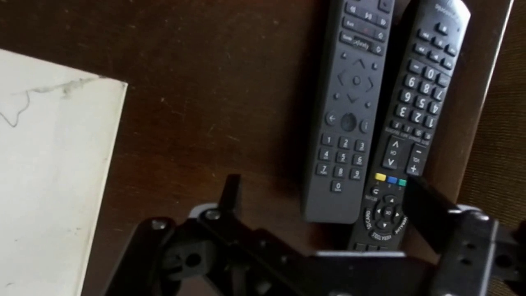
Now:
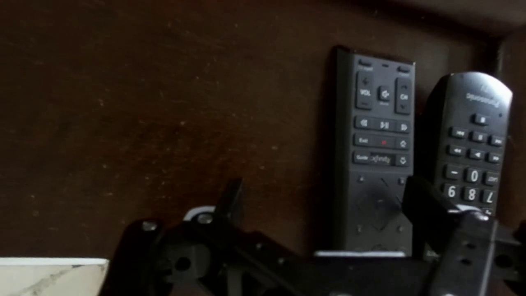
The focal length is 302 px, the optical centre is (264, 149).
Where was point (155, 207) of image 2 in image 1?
[169, 51]
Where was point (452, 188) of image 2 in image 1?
[412, 79]
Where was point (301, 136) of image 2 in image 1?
[297, 19]
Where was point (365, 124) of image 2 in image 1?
[353, 10]
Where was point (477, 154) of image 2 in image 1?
[435, 57]
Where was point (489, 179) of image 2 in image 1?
[441, 80]
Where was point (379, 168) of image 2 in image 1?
[359, 51]
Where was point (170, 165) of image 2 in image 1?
[185, 16]
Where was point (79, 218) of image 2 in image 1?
[103, 44]
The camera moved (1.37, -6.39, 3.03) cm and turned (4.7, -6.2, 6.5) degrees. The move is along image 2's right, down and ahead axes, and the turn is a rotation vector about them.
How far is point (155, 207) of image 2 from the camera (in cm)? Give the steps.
Same point in image 1: (169, 51)
Lens distortion: small
Without the rotation = (169, 51) rotated by (-4.7, 6.2, -6.5) degrees = (197, 89)
Shift in y = 89 - 207 = -118 px
Pixels from centre = 89 - 149 = -60 px
Depth = (focal length * move down - pixels from centre * move ahead) / shift = (302 * (-6.39) - (-60) * 3.03) / (-118) = (-1929.78 - (-181.8)) / (-118) = -1747.98 / (-118) = 14.8 cm
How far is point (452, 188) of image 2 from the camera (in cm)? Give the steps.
Same point in image 1: (412, 79)
Lens distortion: small
Without the rotation = (412, 79) rotated by (-4.7, 6.2, -6.5) degrees = (444, 83)
Shift in y = 83 - 188 = -105 px
Pixels from centre = 83 - 149 = -66 px
Depth = (focal length * move down - pixels from centre * move ahead) / shift = (302 * (-6.39) - (-66) * 3.03) / (-105) = (-1929.78 - (-199.98)) / (-105) = -1729.8 / (-105) = 16.5 cm
